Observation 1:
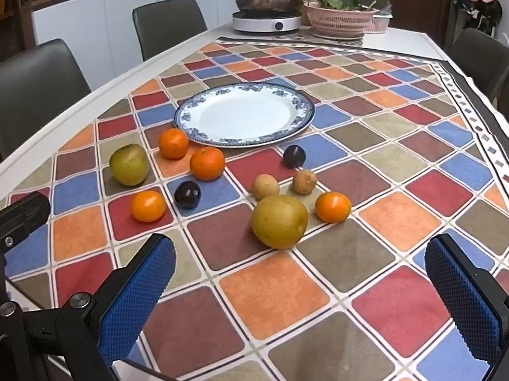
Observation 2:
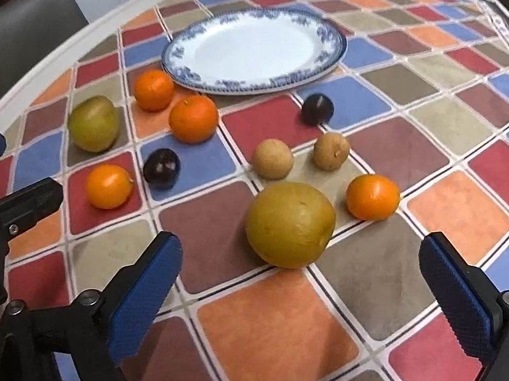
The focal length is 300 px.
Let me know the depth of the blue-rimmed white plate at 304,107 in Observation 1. 47.6 centimetres
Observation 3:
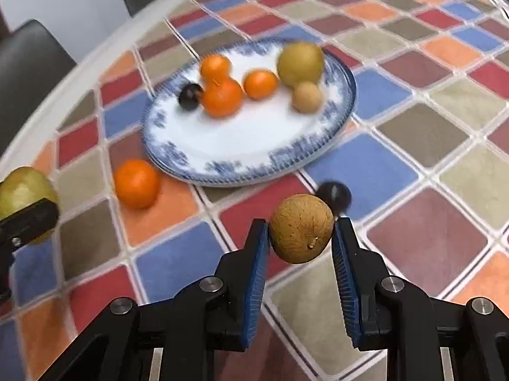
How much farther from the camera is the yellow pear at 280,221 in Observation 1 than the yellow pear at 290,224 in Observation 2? 9.5 centimetres
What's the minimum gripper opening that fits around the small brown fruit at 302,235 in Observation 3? 2.3 centimetres
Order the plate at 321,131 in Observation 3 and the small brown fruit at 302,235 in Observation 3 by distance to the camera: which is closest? the small brown fruit
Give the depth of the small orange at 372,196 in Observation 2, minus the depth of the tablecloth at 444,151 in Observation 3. -6.0 centimetres
